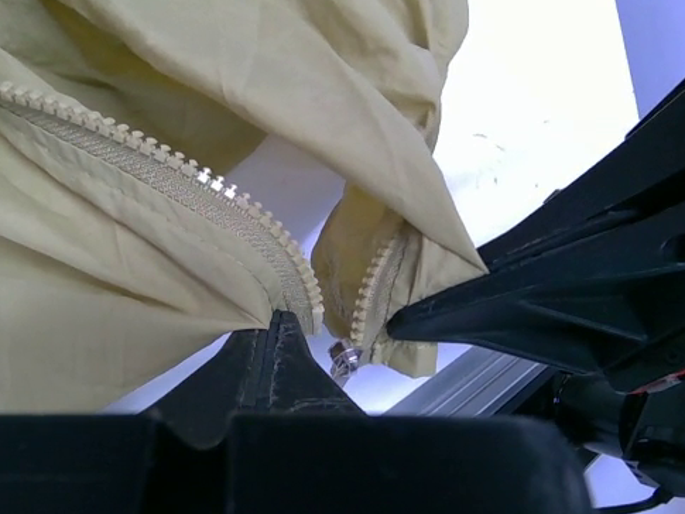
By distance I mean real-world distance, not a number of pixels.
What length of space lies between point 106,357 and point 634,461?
359 mm

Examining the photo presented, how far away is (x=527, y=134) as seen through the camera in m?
0.459

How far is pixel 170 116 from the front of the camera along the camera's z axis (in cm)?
28.5

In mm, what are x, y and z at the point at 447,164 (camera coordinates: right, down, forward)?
(73, -66, 403)

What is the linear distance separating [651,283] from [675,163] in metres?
0.042

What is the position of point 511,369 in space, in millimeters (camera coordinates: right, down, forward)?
(132, 88, 448)

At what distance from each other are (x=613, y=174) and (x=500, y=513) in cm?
15.0

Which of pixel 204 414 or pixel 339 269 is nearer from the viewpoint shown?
pixel 204 414

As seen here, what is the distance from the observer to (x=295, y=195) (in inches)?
12.74

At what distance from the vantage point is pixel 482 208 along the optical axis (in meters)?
0.425

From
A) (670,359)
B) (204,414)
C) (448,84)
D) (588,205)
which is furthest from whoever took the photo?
(448,84)

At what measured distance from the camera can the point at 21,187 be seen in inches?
7.54

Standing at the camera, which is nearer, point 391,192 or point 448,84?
point 391,192

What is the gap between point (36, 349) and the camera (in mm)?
227

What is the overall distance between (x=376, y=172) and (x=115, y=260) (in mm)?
103

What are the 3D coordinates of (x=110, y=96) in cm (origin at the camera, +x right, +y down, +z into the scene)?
(-11.4, -7.9, 26.3)

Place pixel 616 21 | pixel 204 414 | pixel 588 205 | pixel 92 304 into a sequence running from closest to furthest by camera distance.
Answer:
pixel 204 414, pixel 588 205, pixel 92 304, pixel 616 21

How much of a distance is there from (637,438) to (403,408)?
0.163 m

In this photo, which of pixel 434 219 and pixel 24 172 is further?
pixel 24 172

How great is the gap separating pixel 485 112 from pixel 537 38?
95mm

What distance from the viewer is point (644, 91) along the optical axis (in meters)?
0.605

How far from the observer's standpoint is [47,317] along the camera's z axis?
0.224 meters

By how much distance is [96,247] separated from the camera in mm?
198
